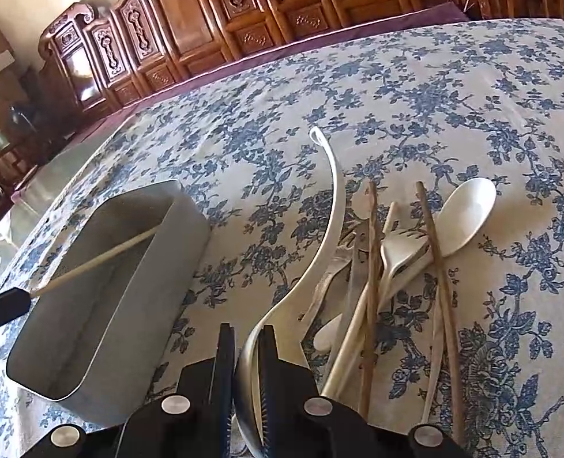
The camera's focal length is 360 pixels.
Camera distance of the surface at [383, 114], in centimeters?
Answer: 35.5 centimeters.
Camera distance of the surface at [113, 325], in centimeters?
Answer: 19.6 centimeters.
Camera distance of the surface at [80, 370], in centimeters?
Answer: 25.1 centimeters.
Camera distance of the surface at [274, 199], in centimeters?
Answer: 31.9 centimeters.
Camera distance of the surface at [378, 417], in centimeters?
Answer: 15.6 centimeters.
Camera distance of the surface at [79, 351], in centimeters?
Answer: 26.8 centimeters.
